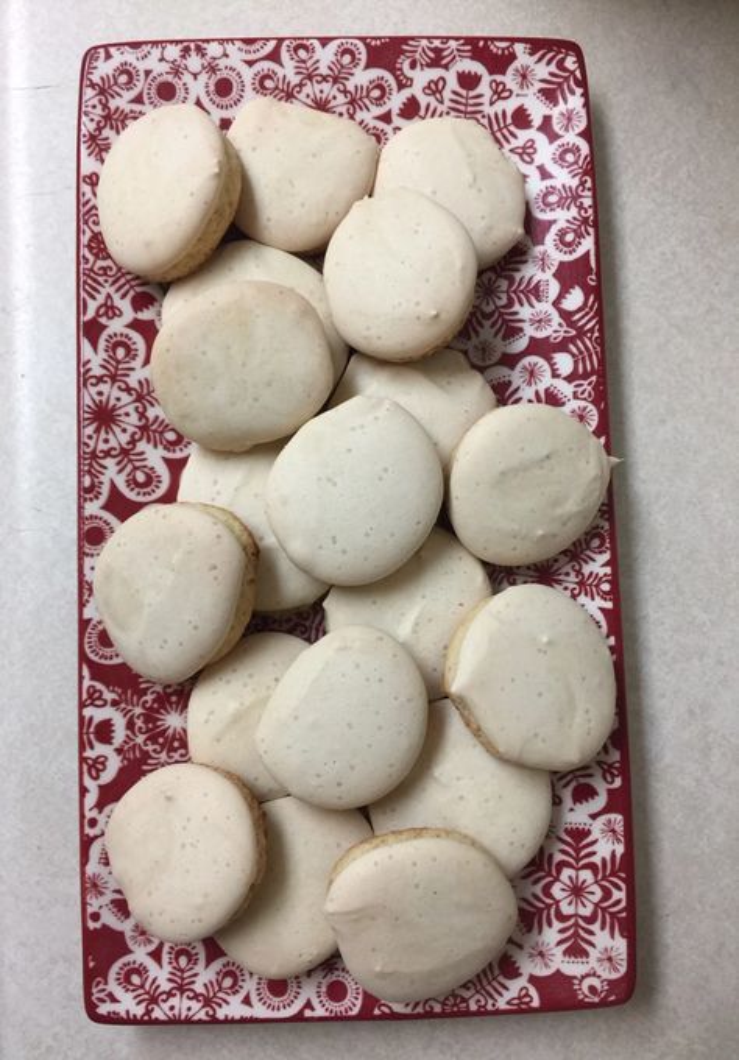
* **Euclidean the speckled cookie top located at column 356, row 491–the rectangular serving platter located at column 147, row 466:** 7 cm
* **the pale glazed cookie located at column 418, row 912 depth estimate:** 50 cm
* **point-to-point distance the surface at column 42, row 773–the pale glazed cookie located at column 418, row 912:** 14 cm
